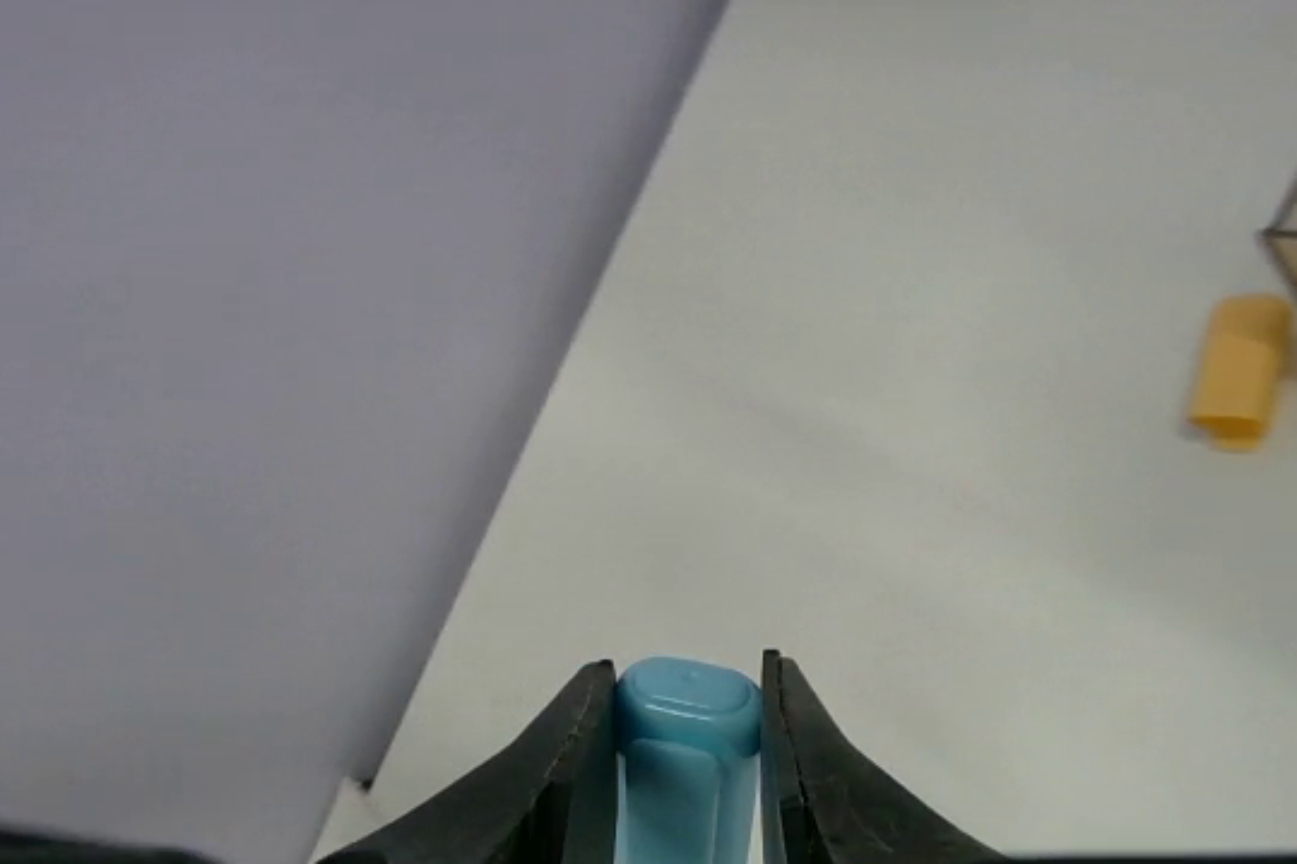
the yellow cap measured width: 2.2 cm
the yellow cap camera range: 28.3 cm
